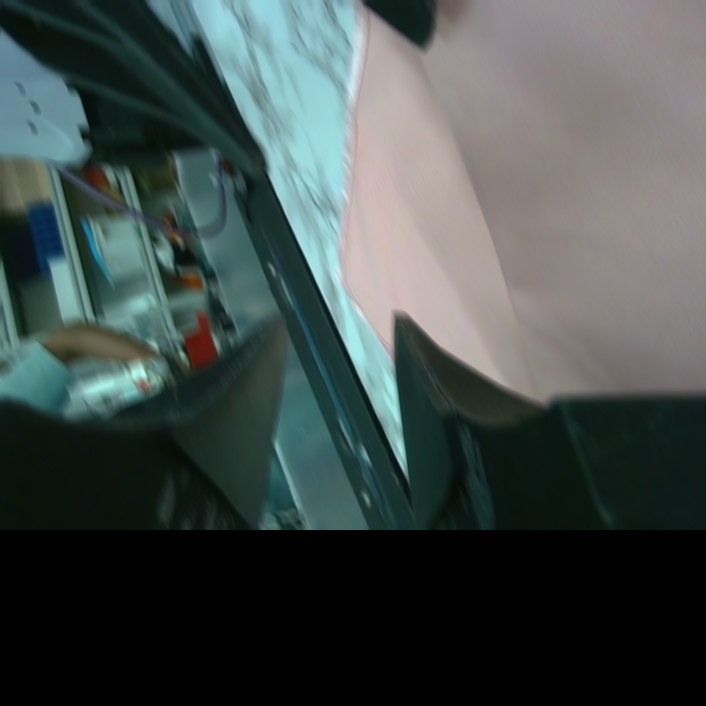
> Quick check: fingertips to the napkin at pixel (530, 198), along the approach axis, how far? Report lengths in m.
0.029 m
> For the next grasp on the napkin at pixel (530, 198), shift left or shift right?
right
